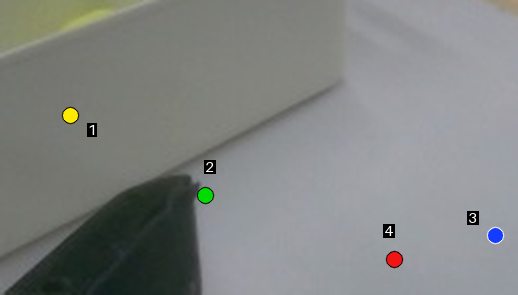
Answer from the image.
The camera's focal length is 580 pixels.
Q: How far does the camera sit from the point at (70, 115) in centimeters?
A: 26.2
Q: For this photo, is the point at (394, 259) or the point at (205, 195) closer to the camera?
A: point at (394, 259)
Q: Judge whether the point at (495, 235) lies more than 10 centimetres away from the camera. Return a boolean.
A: true
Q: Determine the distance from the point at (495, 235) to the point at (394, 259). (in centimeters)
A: 4.9
